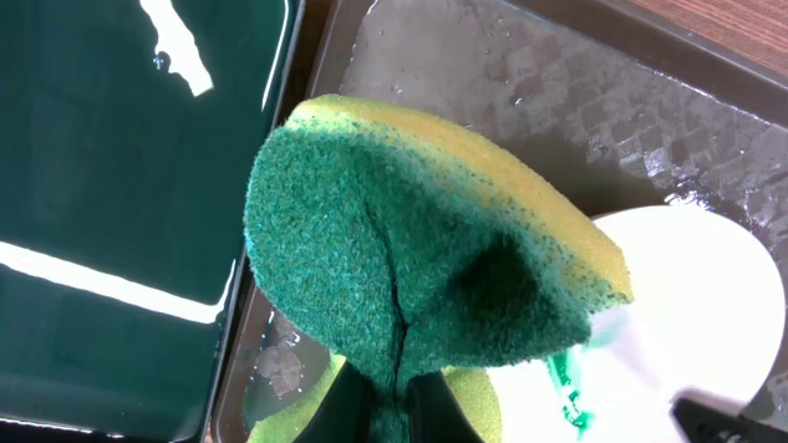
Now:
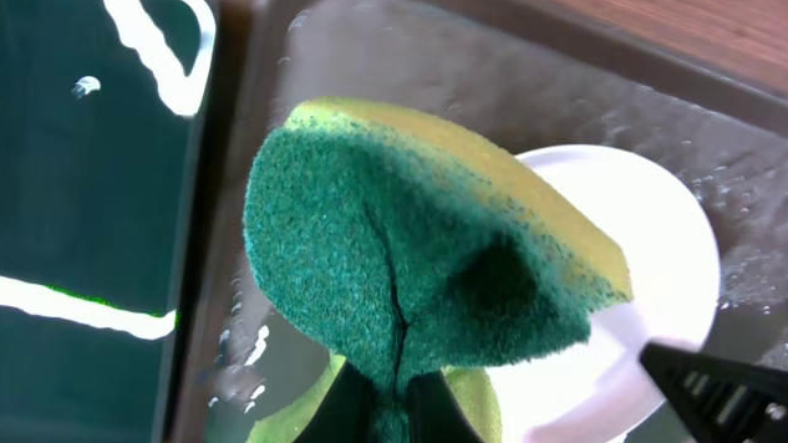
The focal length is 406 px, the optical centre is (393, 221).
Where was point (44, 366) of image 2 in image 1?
[94, 336]
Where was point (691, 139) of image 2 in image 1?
[746, 150]
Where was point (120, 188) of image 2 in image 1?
[181, 165]
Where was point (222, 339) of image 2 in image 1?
[270, 320]
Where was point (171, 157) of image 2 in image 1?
[234, 137]
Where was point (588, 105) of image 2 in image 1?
[648, 109]
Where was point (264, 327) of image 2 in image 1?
hidden
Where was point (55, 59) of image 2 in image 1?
[129, 32]
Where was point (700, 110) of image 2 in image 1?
[760, 121]
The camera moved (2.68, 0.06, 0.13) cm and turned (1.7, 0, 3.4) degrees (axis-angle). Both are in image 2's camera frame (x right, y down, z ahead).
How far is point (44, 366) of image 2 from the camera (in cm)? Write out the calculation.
Match in image 1: (94, 336)
Lens distortion: small
Without the rotation = (94, 336) rotated by (-1.7, 0, -3.4) degrees = (99, 367)
Shift in x = 99 − 44 = 55 px
Pixels from centre = 99 − 393 = -294 px
Depth = (focal length × move right − pixels from centre × move ahead) / shift = (406 × 2.68 − (-294) × 0.13) / 55 = (1088.08 − (-38.22)) / 55 = 1126.3 / 55 = 20.5 cm
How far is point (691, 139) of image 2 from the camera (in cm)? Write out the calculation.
Match in image 1: (746, 150)
Lens distortion: small
Without the rotation = (746, 150) rotated by (-1.7, 0, -3.4) degrees = (740, 142)
Shift in x = 740 − 691 = 49 px
Pixels from centre = 740 − 393 = 347 px
Depth = (focal length × move right − pixels from centre × move ahead) / shift = (406 × 2.68 − 347 × 0.13) / 49 = (1088.08 − 45.11) / 49 = 1042.97 / 49 = 21.3 cm
